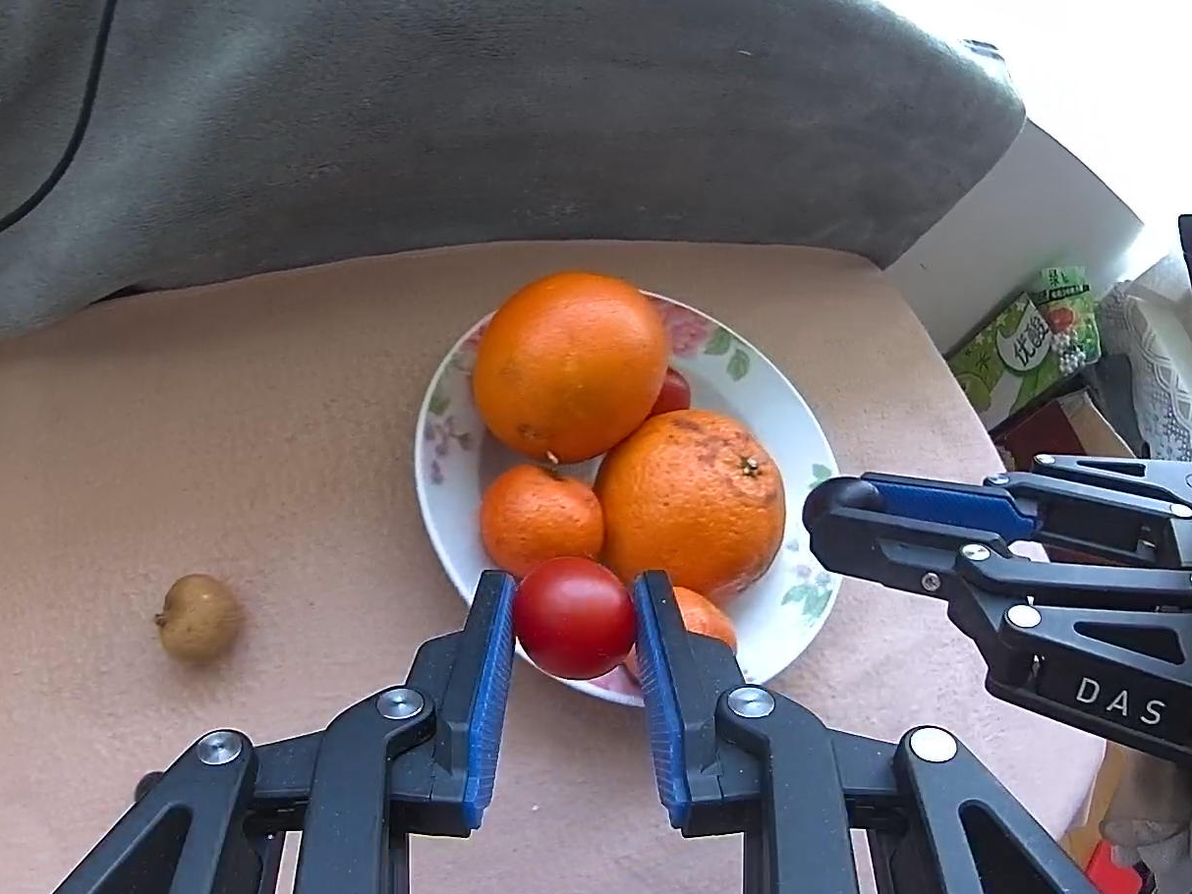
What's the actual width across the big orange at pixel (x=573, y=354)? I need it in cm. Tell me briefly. Somewhere near 6.2 cm.
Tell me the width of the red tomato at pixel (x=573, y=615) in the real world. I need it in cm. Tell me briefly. It measures about 2.4 cm.
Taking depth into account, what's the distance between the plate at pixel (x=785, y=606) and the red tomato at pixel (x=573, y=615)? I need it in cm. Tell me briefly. approx 14.0 cm
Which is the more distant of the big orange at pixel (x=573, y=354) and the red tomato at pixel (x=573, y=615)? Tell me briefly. It would be the big orange.
